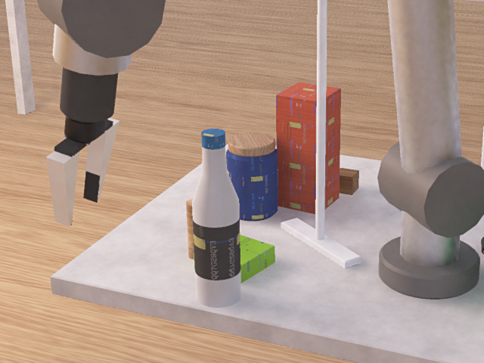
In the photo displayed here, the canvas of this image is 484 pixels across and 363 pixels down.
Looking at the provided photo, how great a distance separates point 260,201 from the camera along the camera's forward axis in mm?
1548

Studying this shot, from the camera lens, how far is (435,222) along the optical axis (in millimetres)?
1285

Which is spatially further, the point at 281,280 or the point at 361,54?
the point at 361,54

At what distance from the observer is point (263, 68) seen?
15.150ft

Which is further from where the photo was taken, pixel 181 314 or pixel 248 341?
pixel 248 341

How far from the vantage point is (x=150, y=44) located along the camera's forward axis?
5057 mm

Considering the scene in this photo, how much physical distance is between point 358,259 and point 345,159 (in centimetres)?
41.0

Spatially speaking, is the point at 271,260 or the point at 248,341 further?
the point at 248,341

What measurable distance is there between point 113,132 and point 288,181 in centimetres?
50.6

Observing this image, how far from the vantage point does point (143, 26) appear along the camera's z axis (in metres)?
0.983

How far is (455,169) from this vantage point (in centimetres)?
126.9

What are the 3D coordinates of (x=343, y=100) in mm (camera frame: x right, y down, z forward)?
(417, -333, 4164)

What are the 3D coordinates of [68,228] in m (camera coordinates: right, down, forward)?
(-0.524, 0.143, 3.063)

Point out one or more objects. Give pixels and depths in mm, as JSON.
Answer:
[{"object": "box", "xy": [303, 146], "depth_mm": 1552}, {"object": "jar", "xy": [253, 174], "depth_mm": 1529}]

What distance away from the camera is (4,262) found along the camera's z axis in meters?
2.862

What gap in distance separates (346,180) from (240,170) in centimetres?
20.6

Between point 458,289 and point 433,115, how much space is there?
9.41 inches

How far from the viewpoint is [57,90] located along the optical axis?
4.371 meters
